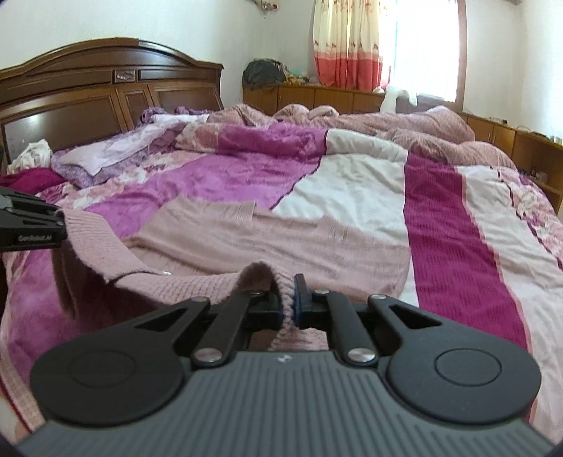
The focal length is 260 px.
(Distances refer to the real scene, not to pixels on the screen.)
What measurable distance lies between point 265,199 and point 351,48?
2394 millimetres

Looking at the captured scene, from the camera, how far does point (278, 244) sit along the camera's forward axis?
1.289 ft

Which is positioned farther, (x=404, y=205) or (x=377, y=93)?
(x=377, y=93)

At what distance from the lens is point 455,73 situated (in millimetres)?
2067

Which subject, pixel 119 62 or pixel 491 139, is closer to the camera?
pixel 119 62

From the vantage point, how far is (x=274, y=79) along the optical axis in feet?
7.932

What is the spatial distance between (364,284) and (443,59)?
9.766ft

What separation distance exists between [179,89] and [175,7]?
0.685 m

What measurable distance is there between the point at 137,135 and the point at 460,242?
1.080m

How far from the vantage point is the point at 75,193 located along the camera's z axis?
0.558 meters

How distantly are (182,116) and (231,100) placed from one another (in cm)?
110.8

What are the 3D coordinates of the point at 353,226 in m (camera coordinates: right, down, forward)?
(0.124, 0.020, 0.469)

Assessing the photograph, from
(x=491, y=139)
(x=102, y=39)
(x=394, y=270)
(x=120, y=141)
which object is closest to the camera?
(x=394, y=270)

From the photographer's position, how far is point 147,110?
1.272 metres

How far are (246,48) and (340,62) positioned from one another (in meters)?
1.015

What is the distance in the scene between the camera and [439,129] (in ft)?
3.287

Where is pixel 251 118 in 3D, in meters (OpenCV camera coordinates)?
(-0.154, -0.445, 1.135)

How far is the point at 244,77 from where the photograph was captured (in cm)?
247.5

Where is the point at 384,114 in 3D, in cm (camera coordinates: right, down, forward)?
(47.7, -48.9, 113.7)

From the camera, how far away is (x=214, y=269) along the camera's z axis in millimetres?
342

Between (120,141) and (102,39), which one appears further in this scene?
(102,39)

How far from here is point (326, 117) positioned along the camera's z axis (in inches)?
47.73

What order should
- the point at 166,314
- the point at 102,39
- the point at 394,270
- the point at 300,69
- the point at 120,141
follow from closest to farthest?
the point at 166,314 → the point at 394,270 → the point at 120,141 → the point at 102,39 → the point at 300,69
